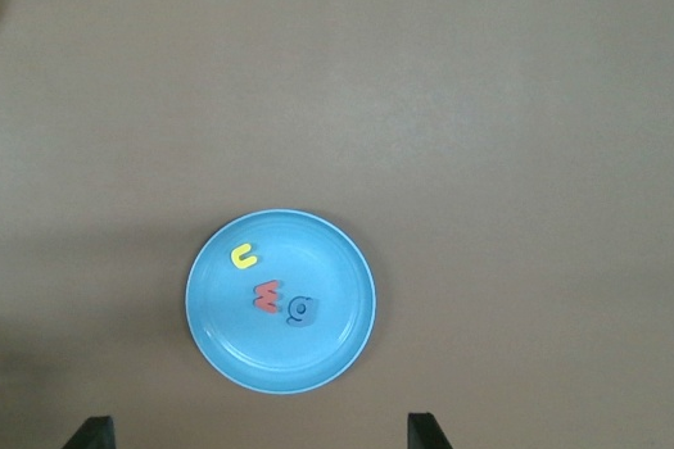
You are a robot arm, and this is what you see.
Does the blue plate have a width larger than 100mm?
yes
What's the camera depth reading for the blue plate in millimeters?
about 535mm
